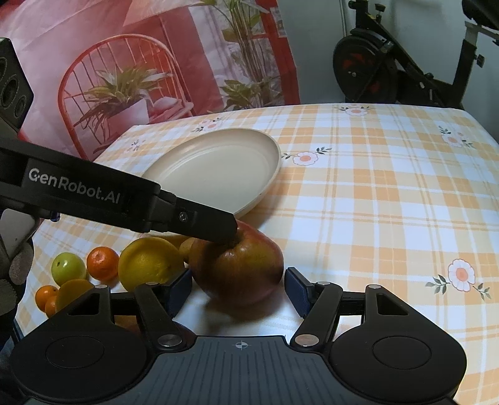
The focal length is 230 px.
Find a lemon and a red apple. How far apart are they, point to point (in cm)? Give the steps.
Lemon: at (149, 259), depth ≈ 16.9 cm
Red apple: at (238, 273), depth ≈ 12.4 cm
Gap across the image ≈ 6.8 cm
Depth gap = 16.9 − 12.4 = 4.5 cm
Distance = √(gap across the image² + depth gap²) = √(6.8² + 4.5²) = 8.2 cm
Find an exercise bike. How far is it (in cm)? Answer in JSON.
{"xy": [366, 56], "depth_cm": 83.3}
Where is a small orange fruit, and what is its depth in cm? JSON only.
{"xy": [103, 259], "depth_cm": 21.2}
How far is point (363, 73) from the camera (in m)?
0.930
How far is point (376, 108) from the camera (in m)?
0.320
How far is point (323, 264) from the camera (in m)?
0.173
